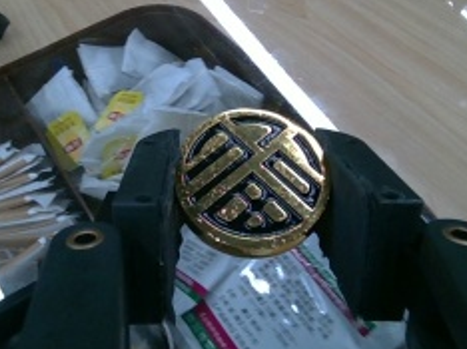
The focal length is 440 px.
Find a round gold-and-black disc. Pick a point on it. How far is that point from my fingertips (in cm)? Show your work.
Where the fingertips would meet: at (243, 156), depth ~ 11.2 cm
Round gold-and-black disc: at (252, 186), depth ~ 9.0 cm
Forward = object depth - fingertip depth = 9.0 - 11.2 = -2.2 cm
Right of the fingertips ~ 0.0 cm
Down from the fingertips ~ 0.5 cm
Straight-line distance = sqrt(forward**2 + right**2 + down**2) = sqrt((-2.2)**2 + 0.0**2 + 0.5**2) = 2.3 cm
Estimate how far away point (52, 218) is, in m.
0.216
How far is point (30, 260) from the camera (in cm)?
20.0
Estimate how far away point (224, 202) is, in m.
0.089
